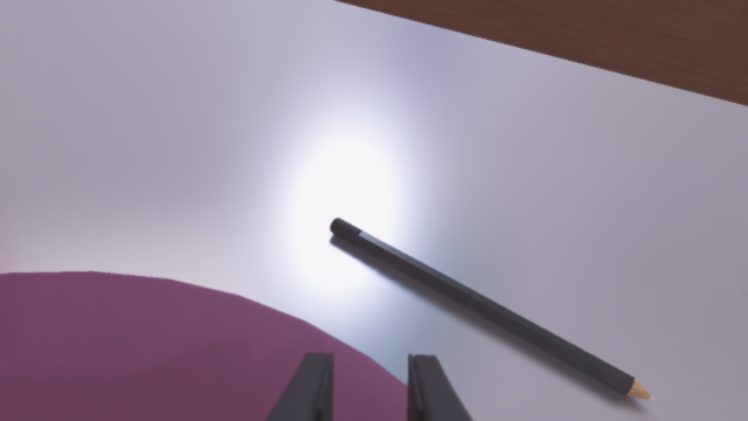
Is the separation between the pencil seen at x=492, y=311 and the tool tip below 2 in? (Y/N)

N

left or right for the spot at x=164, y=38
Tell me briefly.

It's left for the spot at x=164, y=38.

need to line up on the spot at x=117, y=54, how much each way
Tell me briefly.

Shift it 5.7 in to the left and 4.3 in up.

